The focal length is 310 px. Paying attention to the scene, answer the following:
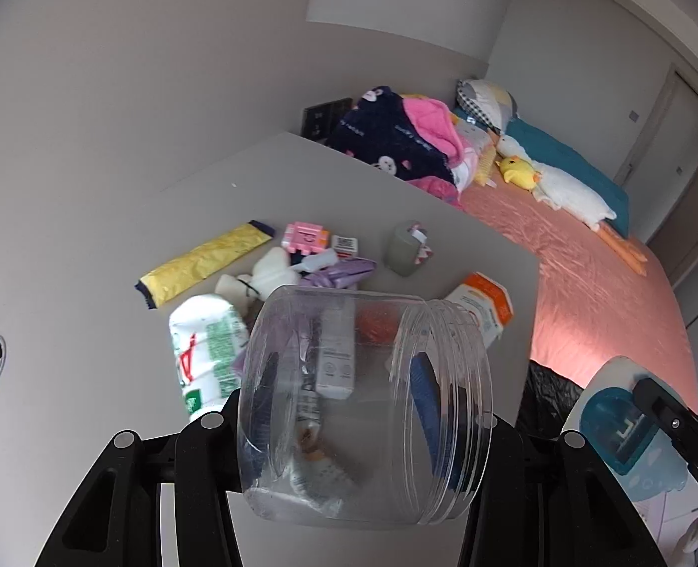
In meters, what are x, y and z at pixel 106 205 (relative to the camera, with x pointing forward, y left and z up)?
(0.277, 0.293, 0.096)

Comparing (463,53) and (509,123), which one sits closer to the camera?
(463,53)

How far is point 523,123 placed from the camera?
5.210 ft

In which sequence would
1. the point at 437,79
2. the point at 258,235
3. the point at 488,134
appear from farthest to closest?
the point at 488,134
the point at 437,79
the point at 258,235

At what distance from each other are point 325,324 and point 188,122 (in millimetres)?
388

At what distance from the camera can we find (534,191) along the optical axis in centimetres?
126.9

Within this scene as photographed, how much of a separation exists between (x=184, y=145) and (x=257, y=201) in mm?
138

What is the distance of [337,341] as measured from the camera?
0.080 metres

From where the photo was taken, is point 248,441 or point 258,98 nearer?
point 248,441

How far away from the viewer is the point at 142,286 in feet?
0.795

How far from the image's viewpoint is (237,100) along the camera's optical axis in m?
0.373

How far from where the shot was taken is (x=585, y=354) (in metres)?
0.747

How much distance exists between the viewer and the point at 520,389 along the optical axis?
10.42 inches

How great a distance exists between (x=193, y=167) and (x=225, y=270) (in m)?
0.206

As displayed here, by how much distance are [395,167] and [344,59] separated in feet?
0.862

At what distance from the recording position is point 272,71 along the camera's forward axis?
39.0cm

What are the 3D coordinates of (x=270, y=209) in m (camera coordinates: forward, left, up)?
(0.361, 0.096, 0.091)
